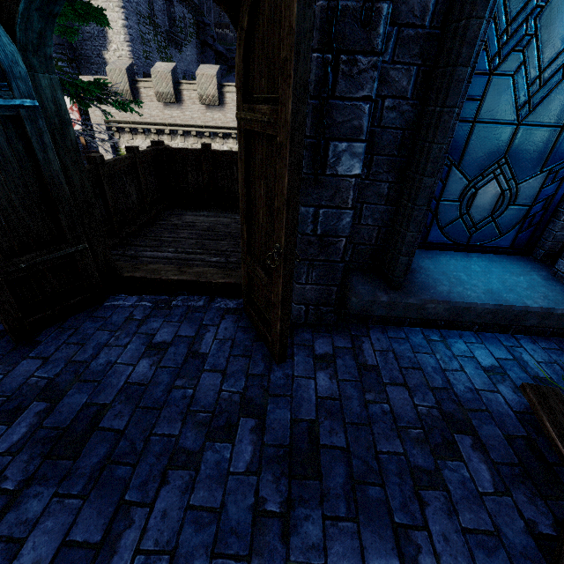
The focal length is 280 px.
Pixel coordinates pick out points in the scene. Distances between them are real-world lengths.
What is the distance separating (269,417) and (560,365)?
8.87 ft

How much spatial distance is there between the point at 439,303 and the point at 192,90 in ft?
75.4

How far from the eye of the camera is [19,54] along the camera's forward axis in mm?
2039

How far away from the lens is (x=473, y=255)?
2.86 m

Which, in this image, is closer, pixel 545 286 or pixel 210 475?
pixel 210 475

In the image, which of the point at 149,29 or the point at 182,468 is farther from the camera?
the point at 149,29

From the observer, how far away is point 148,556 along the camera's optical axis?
1.38 meters

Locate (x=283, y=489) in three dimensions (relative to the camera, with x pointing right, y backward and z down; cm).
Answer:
(1, -165, 121)

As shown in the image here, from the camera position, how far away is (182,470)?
171 cm

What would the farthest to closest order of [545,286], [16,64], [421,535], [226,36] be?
[226,36]
[545,286]
[16,64]
[421,535]

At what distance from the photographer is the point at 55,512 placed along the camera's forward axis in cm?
151

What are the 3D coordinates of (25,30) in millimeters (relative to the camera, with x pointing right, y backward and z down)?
(-1835, -2021, -1804)

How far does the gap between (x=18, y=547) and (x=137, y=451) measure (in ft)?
1.95

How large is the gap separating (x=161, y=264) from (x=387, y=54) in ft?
10.3

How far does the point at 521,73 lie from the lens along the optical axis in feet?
6.95

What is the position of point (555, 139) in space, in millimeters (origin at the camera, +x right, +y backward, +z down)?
(2261, -2330, -1176)

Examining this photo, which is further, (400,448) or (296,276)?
(296,276)

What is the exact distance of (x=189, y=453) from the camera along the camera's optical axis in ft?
5.87

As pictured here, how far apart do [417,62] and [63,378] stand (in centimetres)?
339

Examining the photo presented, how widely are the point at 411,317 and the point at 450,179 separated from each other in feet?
4.26

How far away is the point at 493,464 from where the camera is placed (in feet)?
5.96

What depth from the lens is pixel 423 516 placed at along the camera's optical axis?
61.6 inches

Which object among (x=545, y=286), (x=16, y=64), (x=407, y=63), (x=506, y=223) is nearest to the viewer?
(x=407, y=63)
